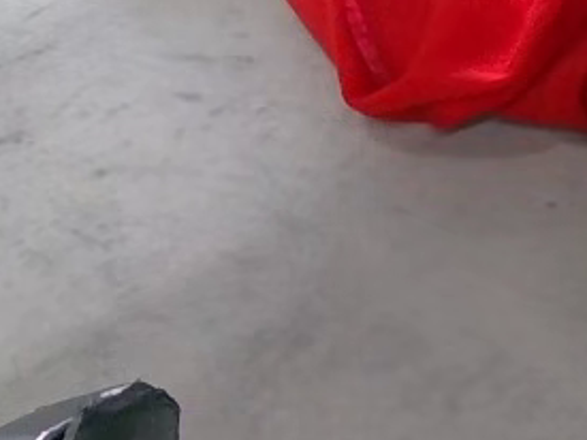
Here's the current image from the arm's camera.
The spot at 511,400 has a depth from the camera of 13.7 cm.
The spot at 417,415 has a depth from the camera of 13.8 cm.
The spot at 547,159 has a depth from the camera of 17.9 cm.
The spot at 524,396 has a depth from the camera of 13.7 cm.
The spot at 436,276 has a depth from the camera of 15.9 cm.
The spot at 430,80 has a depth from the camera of 18.5 cm.
